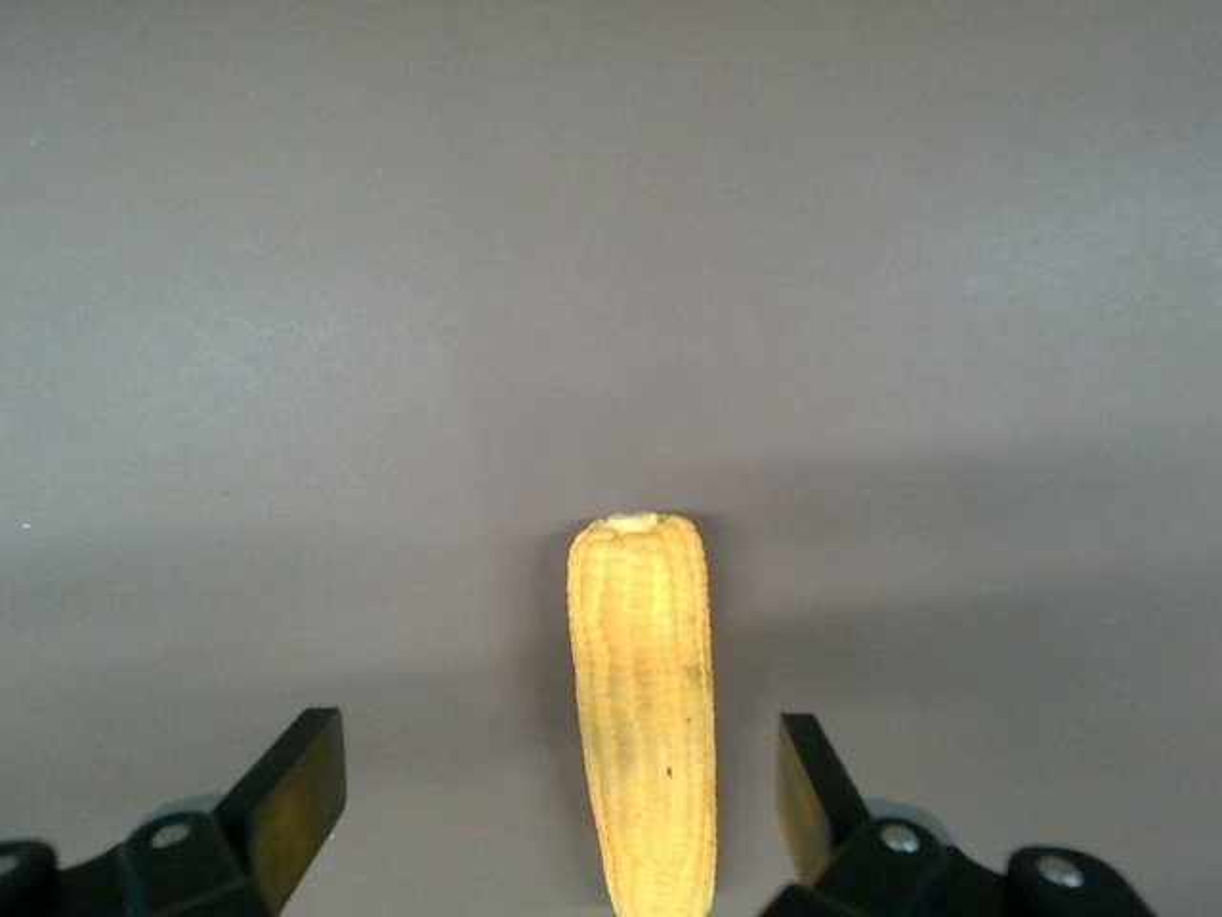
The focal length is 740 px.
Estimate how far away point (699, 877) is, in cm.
26.0
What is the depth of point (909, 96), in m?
0.268
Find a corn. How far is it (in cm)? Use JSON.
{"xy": [638, 574], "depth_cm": 24.1}
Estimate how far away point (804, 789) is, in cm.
12.5
